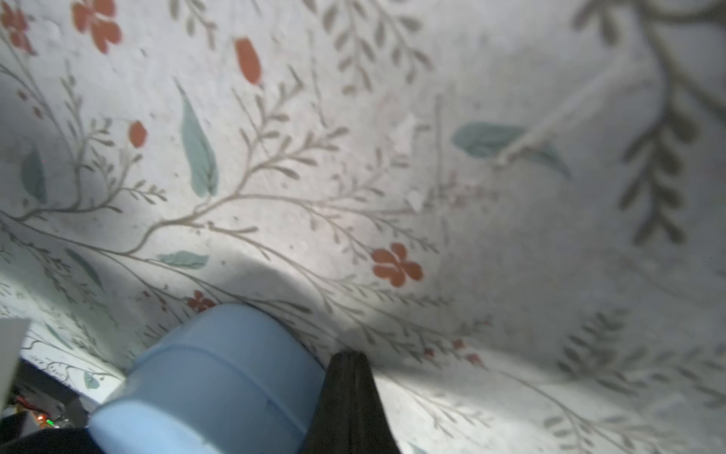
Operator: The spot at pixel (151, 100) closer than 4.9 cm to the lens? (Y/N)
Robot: N
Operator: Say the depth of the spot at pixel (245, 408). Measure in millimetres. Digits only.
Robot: 78
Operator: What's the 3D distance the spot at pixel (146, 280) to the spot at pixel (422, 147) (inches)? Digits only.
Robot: 5.3
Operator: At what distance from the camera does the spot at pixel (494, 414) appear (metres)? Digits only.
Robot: 0.088
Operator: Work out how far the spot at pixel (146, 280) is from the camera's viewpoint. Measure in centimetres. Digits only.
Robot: 12.0
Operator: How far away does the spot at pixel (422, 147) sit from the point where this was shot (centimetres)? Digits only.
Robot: 6.0
